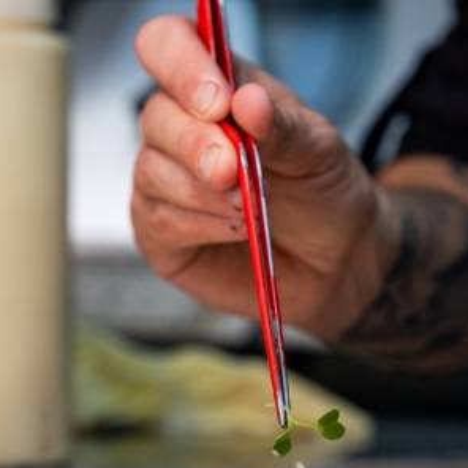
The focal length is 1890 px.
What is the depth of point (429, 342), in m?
1.022
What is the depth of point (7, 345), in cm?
87.0
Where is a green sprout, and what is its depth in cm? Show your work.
Position in the image: (318, 426)
Edge pixels: (272, 443), (342, 422)
Span in pixels = √((342 − 272)² + (443 − 422)²) = 73 px
True span ≈ 2.6 cm
Depth = focal length × true span ÷ span in pixels = 1890 × 2.6 ÷ 73 = 67.3 cm
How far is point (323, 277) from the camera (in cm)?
87.5
